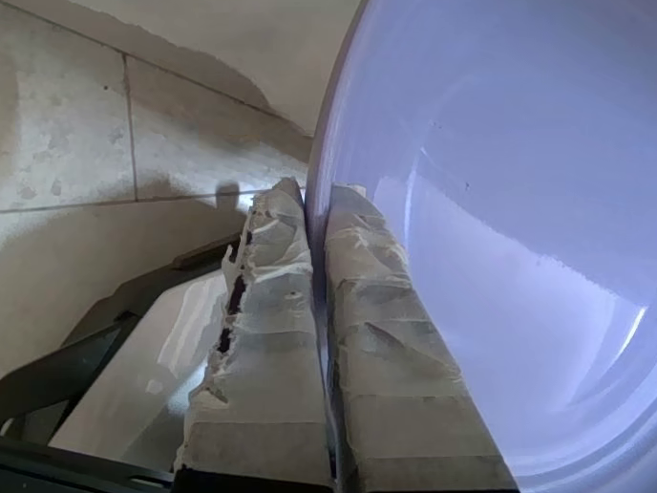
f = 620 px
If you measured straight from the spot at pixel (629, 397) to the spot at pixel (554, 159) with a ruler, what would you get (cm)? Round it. About 8 centimetres.
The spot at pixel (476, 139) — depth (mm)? About 174 millimetres.
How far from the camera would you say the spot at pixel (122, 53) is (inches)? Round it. About 25 inches.
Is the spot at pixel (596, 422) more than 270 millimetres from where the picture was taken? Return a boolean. False
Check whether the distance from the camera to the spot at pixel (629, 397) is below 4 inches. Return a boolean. False
